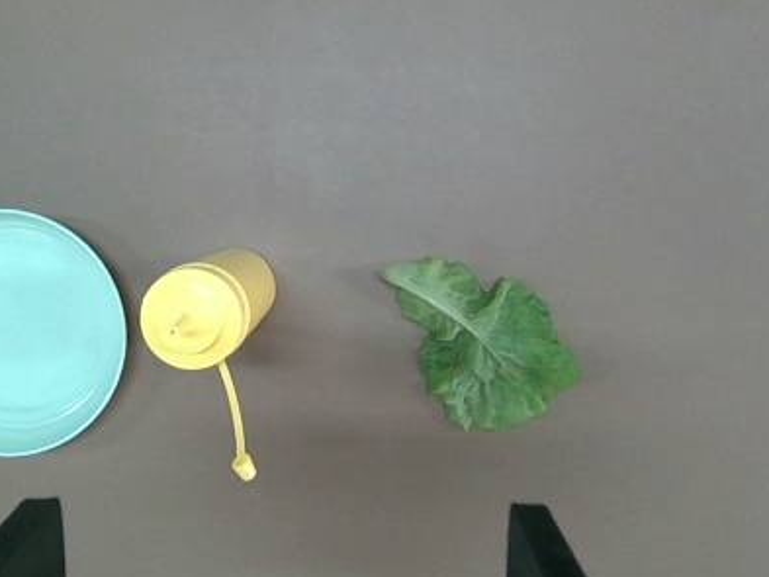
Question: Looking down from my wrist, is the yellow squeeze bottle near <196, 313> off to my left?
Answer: Yep

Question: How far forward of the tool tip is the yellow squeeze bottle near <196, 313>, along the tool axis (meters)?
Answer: 0.283 m

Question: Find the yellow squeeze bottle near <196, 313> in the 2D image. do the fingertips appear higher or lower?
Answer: Lower

